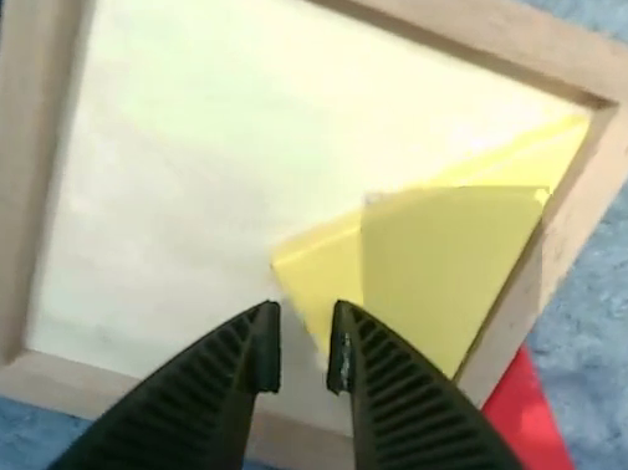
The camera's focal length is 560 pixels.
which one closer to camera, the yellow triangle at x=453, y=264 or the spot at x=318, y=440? yellow triangle at x=453, y=264
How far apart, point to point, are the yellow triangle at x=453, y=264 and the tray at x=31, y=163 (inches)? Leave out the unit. 3.5
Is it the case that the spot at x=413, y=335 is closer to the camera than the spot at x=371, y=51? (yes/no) No.
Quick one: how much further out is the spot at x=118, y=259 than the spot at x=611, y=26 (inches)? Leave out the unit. 0.9
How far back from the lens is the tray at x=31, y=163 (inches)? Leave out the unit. 4.5
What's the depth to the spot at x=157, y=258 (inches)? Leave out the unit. 5.0
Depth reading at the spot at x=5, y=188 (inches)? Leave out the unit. 4.5
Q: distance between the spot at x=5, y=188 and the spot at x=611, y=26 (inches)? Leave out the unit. 4.9
